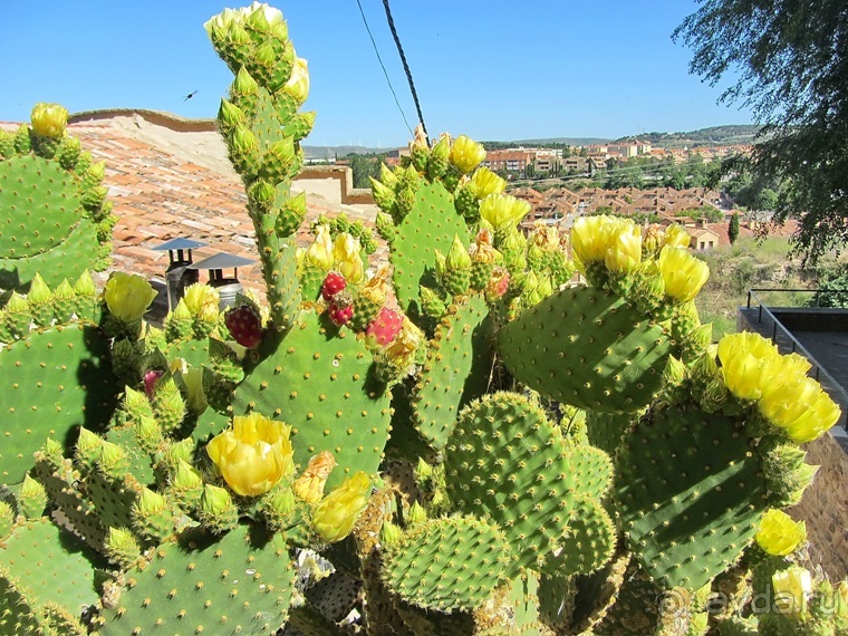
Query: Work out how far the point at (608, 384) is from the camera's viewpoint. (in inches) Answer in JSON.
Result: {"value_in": 48.2}
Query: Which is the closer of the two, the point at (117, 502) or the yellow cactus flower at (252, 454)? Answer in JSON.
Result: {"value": "yellow cactus flower at (252, 454)"}
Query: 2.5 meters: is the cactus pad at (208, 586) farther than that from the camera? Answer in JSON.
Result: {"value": false}
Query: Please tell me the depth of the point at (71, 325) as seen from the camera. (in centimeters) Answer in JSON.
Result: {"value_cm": 138.0}
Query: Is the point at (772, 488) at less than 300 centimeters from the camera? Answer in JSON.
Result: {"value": true}
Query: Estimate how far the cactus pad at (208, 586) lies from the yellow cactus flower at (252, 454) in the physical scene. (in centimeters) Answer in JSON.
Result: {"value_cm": 14.9}
